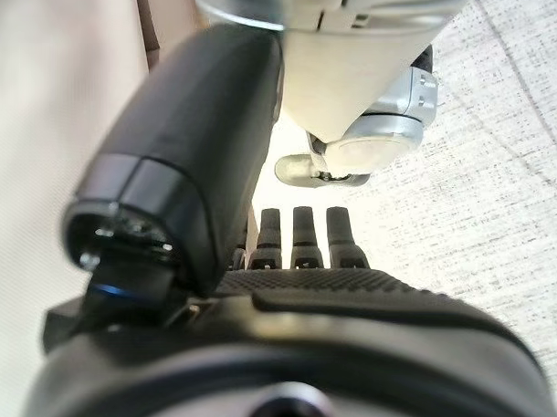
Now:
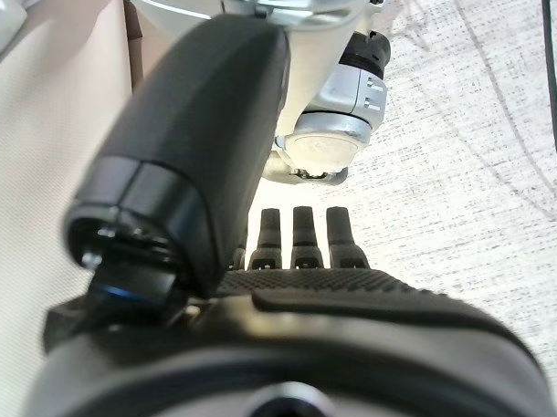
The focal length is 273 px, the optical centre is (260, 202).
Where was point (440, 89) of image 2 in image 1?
[461, 82]
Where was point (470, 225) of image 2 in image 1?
[503, 219]
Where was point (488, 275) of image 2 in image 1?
[526, 269]
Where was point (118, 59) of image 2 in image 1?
[138, 71]
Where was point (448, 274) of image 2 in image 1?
[484, 270]
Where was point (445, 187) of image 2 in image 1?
[473, 181]
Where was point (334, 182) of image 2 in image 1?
[357, 182]
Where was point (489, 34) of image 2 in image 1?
[507, 23]
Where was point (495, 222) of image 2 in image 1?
[529, 214]
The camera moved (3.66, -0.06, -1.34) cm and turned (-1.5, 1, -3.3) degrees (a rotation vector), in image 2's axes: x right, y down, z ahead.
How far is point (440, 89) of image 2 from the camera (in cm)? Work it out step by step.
In image 1: (461, 82)
Lens distortion: small
With the camera's turn undone = (461, 82) rotated by (1.5, -1, 3.3) degrees = (463, 87)
Disparity in x = 463 - 440 = 23 px
Pixels from centre = 463 - 260 = 203 px
Depth = (focal length * move right - pixels from centre * move ahead) / disparity = (273 * 3.66 - 203 * (-1.34)) / 23 = (999.18 - (-272.02)) / 23 = 1271.2 / 23 = 55.3 cm
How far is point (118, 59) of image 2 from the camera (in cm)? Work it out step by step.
In image 1: (138, 71)
Lens distortion: small
With the camera's turn undone = (138, 71) rotated by (1.5, -1, 3.3) degrees = (139, 54)
Disparity in x = 139 - 118 = 21 px
Pixels from centre = 139 - 260 = -121 px
Depth = (focal length * move right - pixels from centre * move ahead) / disparity = (273 * 3.66 - (-121) * (-1.34)) / 21 = (999.18 - 162.14) / 21 = 837.04 / 21 = 39.9 cm
